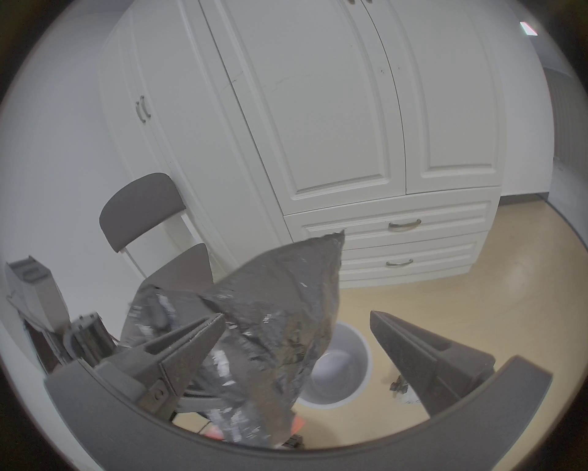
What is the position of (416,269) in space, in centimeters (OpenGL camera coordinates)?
(51.1, -14.0, -55.5)

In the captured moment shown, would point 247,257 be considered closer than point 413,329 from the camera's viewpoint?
No

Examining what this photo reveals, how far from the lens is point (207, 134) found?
412 millimetres

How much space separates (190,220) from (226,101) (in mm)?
483

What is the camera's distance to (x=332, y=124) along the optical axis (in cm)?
34.3

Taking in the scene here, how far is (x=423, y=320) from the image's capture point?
1.537ft

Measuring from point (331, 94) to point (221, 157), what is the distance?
1.214ft

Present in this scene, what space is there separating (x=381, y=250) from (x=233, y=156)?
602mm

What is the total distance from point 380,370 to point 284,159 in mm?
750

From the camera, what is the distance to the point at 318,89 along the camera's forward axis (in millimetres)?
297

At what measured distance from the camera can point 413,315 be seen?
50.1 centimetres

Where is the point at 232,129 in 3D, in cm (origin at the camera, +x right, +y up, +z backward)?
(-17.8, 31.1, -39.3)

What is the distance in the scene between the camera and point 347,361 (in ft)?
1.490

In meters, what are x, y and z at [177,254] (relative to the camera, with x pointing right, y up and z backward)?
(-0.750, -0.118, -0.876)

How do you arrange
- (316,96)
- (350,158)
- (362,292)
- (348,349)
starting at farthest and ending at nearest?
(362,292) > (348,349) > (350,158) > (316,96)

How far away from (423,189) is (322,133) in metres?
0.333

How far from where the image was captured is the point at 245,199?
1.760ft

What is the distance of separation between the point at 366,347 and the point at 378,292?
39.9 centimetres

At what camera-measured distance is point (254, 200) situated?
1.737ft

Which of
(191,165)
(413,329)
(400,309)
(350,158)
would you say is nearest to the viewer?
(413,329)

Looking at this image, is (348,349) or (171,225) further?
(171,225)

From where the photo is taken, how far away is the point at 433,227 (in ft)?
1.415

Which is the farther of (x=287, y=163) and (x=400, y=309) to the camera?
(x=400, y=309)
